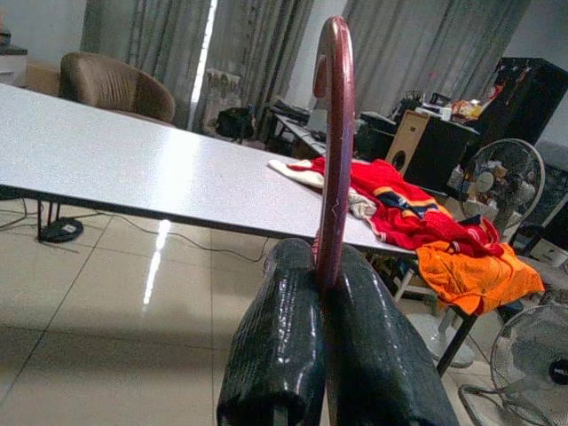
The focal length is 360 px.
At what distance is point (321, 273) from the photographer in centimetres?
7.2

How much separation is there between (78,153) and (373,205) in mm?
744

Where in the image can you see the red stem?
(335, 132)

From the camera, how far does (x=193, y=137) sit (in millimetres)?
1214

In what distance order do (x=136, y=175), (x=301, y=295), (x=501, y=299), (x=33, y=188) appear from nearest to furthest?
(x=301, y=295), (x=33, y=188), (x=136, y=175), (x=501, y=299)

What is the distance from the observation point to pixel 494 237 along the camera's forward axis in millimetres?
991

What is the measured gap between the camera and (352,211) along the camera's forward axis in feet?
3.316

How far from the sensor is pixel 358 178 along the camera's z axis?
1.144 meters

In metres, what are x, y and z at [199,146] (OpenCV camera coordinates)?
(-0.276, -0.209, 1.124)

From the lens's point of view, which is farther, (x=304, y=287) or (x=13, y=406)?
(x=13, y=406)

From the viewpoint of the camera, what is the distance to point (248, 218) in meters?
0.748

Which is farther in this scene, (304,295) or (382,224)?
(382,224)

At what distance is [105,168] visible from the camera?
74.1 centimetres

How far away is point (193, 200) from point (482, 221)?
797mm

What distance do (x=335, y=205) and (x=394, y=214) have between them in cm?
99.1

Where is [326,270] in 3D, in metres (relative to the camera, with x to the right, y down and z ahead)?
(0.008, 0.011, 0.071)

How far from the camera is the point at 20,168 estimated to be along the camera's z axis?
62.4 centimetres

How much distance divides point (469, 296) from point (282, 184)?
1.985 feet
